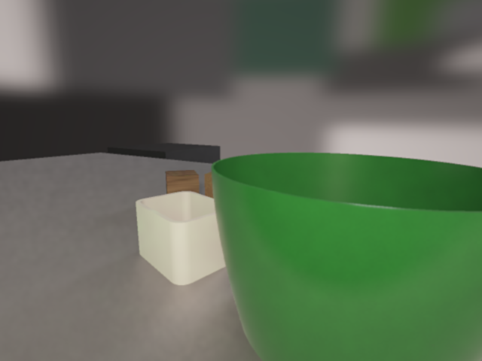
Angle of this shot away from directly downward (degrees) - 78°
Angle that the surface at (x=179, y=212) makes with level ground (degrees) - 90°
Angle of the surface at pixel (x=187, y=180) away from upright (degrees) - 0°
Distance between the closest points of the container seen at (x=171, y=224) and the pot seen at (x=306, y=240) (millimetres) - 15 mm
